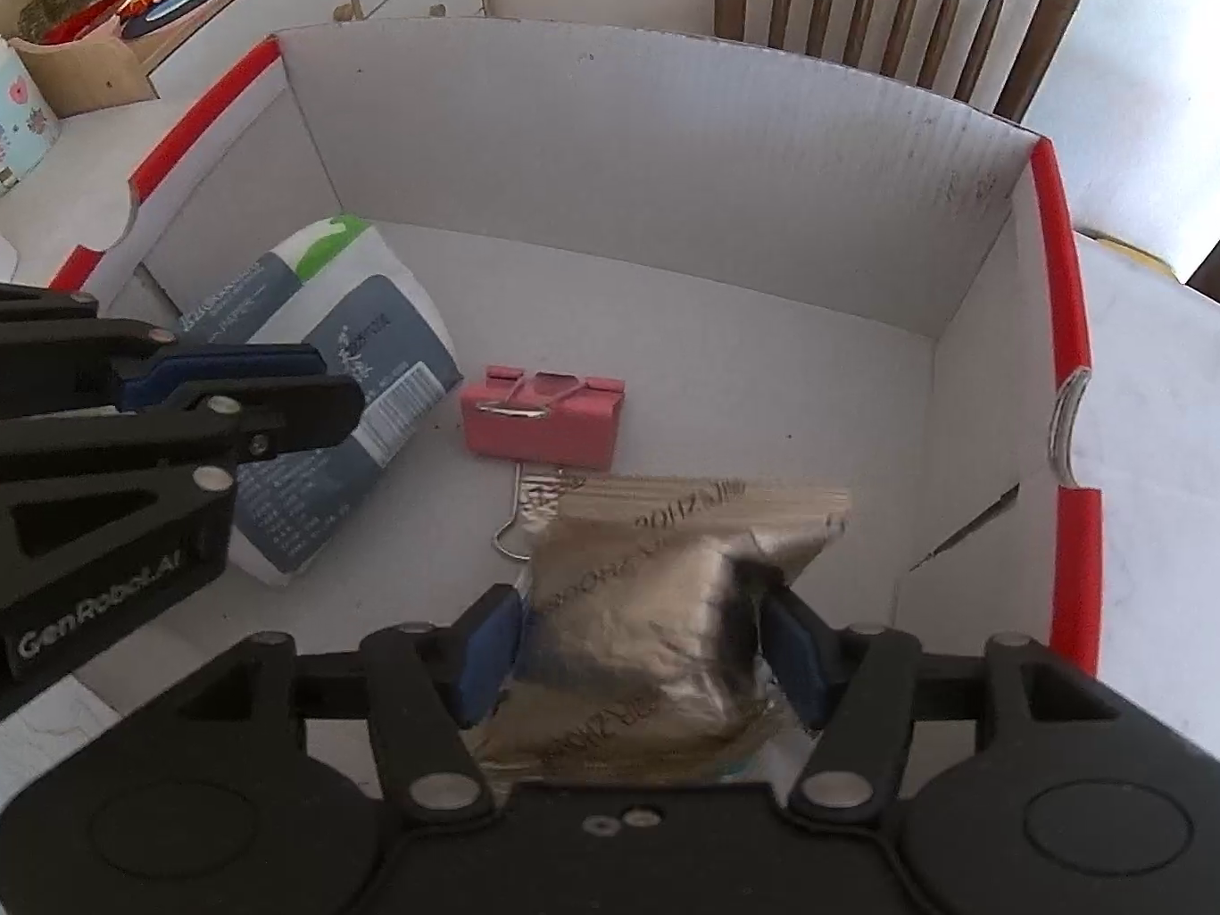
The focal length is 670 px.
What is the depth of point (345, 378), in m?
0.151
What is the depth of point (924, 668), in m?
0.085
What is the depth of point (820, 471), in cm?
22.9
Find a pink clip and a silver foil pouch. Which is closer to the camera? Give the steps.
Pink clip: pixel (541, 417), depth ~ 21.3 cm
Silver foil pouch: pixel (640, 675), depth ~ 11.9 cm
Compare the depths: 11.9 < 21.3
Closer to the camera: silver foil pouch
